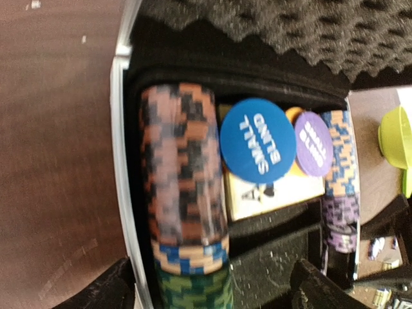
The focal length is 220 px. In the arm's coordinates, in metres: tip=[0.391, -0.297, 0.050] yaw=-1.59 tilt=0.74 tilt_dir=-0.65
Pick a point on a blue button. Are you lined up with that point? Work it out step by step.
Blue button: at (257, 141)
Where the gripper would land, going straight down: (213, 273)
Gap right in the picture ≈ 0.023 m
Gap up in the picture ≈ 0.065 m
Picture right, in the arm's axes = (cos(yaw), sin(yaw)) = (cos(-1.59), sin(-1.59)) = (-0.019, -1.000)
Picture up, in the arm's axes = (-sin(yaw), cos(yaw)) = (1.000, -0.019)
Move = gap right * picture right + gap up * picture up = 0.023 * (-0.019, -1.000) + 0.065 * (1.000, -0.019) = (0.065, -0.024) m
Target = tip + move = (0.391, -0.297) + (0.065, -0.024) = (0.456, -0.321) m
Length of the move = sqrt(0.065^2 + (-0.024)^2) = 0.069 m
Lined up (within 0.02 m)? 0.069 >= 0.02, so no
